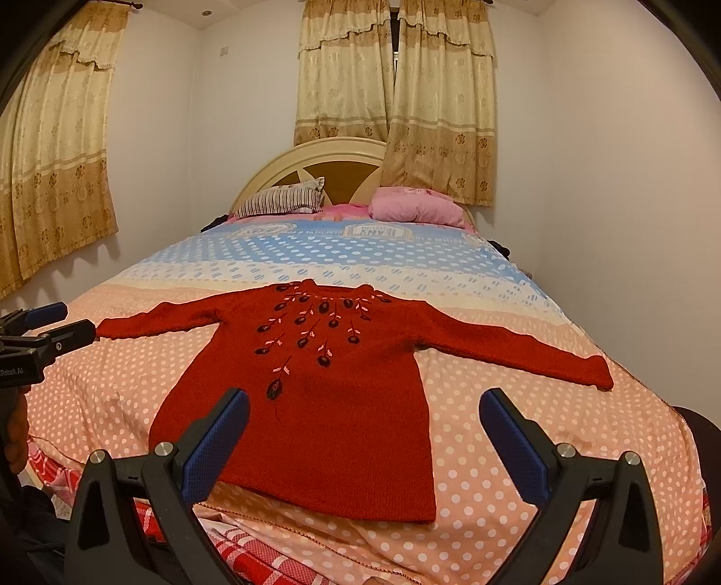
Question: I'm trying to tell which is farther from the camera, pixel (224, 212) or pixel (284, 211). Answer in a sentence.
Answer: The farther one is pixel (224, 212).

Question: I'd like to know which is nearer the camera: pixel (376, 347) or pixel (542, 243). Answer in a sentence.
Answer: It looks like pixel (376, 347) is nearer.

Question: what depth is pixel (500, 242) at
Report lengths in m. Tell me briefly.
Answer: Around 1.91 m.

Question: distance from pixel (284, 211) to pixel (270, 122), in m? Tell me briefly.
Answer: Roughly 0.85 m in a straight line.

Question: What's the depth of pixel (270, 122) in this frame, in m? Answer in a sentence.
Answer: It's about 1.73 m away.

